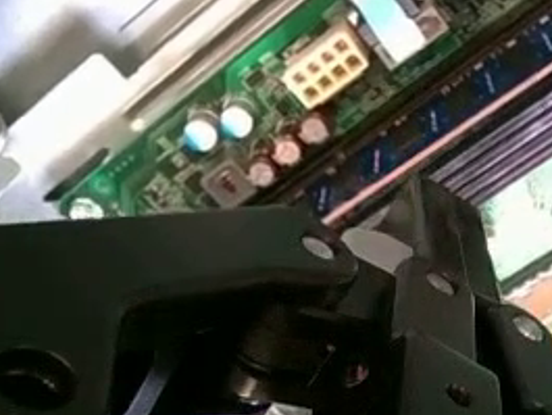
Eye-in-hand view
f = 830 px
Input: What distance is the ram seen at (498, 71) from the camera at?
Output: 0.177 metres.
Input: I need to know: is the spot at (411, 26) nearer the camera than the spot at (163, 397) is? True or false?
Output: False.
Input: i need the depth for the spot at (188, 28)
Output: 0.213 metres.
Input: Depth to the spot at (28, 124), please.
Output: 0.224 metres.
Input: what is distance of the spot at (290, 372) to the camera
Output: 0.114 metres.
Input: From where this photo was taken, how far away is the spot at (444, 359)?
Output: 0.095 metres.
